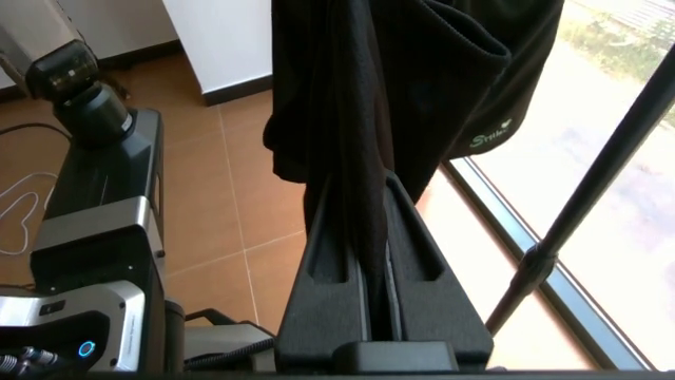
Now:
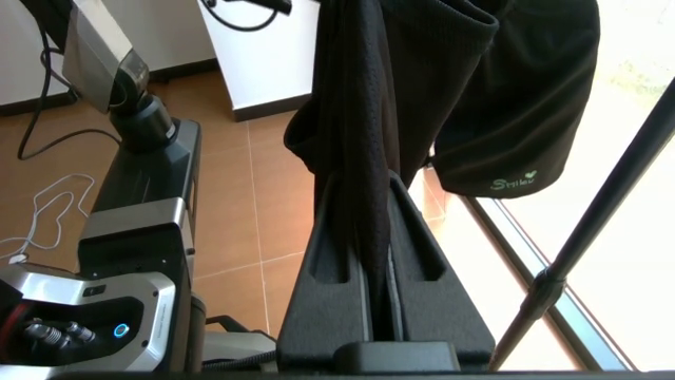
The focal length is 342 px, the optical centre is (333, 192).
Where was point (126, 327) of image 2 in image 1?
[91, 345]
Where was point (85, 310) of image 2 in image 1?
[43, 331]
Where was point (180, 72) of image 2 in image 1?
[142, 56]
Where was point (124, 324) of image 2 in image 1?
[90, 341]
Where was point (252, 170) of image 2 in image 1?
[227, 156]
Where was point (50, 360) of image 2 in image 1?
out of view
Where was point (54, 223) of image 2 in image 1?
[19, 227]
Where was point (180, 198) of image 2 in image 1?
[143, 197]
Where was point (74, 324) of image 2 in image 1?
[29, 349]
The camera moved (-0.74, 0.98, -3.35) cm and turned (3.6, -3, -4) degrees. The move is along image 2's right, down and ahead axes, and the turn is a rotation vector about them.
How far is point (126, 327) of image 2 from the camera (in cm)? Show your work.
In image 1: (91, 345)
Lens distortion: small
Corrected for the turn = (91, 345) rotated by (-3.6, 3, 4) degrees = (100, 349)
Parallax in x = 100 - 126 = -26 px
Pixels from centre = 100 - 333 = -233 px
Depth = (focal length * move right - pixels from centre * move ahead) / parallax = (342 * (-0.74) - (-233) * (-3.35)) / (-26) = (-253.08 - 780.55) / (-26) = -1033.63 / (-26) = 39.8 cm
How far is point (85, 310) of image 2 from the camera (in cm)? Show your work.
In image 1: (43, 331)
Lens distortion: small
Corrected for the turn = (43, 331) rotated by (-3.6, 3, 4) degrees = (56, 330)
Parallax in x = 56 - 85 = -29 px
Pixels from centre = 56 - 333 = -277 px
Depth = (focal length * move right - pixels from centre * move ahead) / parallax = (342 * (-0.74) - (-277) * (-3.35)) / (-29) = (-253.08 - 927.95) / (-29) = -1181.03 / (-29) = 40.7 cm
